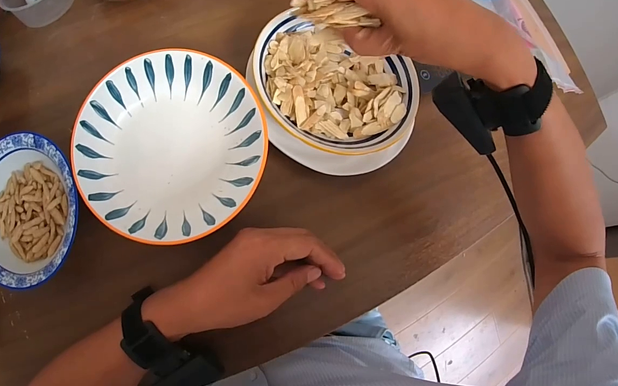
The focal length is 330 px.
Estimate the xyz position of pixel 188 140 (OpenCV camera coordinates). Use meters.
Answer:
(-0.116, -0.050, 0.302)

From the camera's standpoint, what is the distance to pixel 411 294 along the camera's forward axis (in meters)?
1.145

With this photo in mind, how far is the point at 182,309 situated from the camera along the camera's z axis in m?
0.227

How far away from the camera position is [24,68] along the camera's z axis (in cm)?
26.8

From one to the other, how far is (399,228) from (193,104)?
257 millimetres

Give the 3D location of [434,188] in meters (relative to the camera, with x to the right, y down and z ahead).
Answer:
(0.153, -0.004, 0.382)

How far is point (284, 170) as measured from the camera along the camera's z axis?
0.325 meters

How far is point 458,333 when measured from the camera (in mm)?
1216

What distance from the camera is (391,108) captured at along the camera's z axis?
1.089 ft

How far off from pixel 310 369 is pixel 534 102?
32.2 cm

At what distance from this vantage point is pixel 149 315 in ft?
0.733

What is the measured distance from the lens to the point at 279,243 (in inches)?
9.94

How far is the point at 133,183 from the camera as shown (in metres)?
0.279

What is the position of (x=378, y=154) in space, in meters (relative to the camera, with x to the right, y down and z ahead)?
(0.075, -0.041, 0.345)

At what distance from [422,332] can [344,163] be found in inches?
43.47
